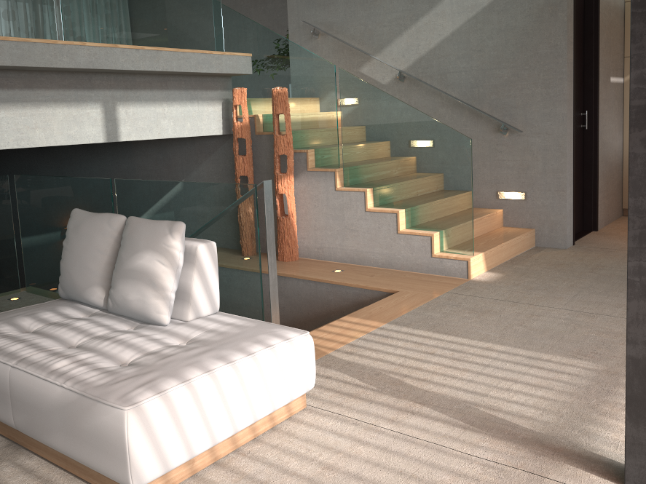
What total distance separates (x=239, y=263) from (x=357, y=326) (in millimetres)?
897

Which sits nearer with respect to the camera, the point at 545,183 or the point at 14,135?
the point at 14,135

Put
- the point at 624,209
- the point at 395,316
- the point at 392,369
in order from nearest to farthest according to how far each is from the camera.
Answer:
1. the point at 392,369
2. the point at 395,316
3. the point at 624,209

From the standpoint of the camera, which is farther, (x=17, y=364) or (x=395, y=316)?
(x=395, y=316)

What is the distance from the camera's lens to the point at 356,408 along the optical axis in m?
3.01

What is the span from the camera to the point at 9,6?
4.53m

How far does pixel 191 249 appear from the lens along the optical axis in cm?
318

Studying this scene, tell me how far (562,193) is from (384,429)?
3911mm

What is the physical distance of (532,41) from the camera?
584 cm

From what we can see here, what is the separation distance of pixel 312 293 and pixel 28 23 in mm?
3008

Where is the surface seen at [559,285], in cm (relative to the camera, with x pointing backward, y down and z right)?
(-483, 33, 178)

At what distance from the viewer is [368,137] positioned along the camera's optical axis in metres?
5.58

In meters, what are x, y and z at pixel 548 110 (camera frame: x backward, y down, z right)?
(-5.87, -1.22, 2.09)

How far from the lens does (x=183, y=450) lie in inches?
94.5

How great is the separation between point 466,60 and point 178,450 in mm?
5044

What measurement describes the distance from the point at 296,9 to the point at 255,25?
1.49 m

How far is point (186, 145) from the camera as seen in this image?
697 cm

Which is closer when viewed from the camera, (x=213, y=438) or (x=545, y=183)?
(x=213, y=438)

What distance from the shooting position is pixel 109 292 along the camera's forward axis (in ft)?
10.8

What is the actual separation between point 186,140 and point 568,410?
16.9ft

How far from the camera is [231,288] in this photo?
384cm

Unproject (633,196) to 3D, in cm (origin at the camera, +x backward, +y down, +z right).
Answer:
(-210, -15, 102)

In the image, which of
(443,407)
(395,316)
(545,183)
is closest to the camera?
(443,407)
